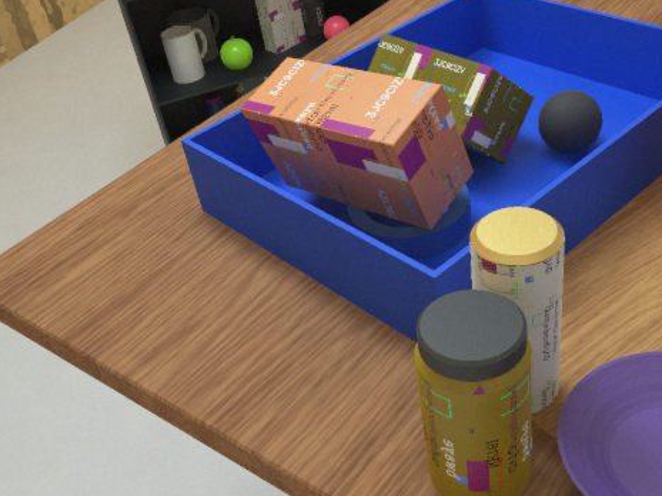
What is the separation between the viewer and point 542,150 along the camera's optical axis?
75.4 cm

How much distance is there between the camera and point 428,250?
65.0 centimetres

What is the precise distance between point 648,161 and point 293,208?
30.1cm

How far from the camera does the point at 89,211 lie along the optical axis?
2.601 ft

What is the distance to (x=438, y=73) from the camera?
713 millimetres

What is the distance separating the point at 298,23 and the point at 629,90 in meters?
1.06

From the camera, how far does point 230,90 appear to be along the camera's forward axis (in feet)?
6.33

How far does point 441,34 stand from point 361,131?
341 mm

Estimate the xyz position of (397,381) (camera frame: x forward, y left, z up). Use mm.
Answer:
(559, -46, -92)

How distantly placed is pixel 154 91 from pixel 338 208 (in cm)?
106.3

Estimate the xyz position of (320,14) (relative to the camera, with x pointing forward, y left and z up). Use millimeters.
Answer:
(1776, 22, 502)

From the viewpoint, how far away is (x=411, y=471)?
0.50 meters

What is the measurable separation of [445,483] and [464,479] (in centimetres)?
1.7

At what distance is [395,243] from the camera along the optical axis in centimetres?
64.7

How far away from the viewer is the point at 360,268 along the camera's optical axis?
0.59 meters

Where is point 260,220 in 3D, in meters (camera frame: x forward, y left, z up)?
(0.680, 0.058, 0.023)

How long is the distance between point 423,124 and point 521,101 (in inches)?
6.94

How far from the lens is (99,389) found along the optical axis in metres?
1.64
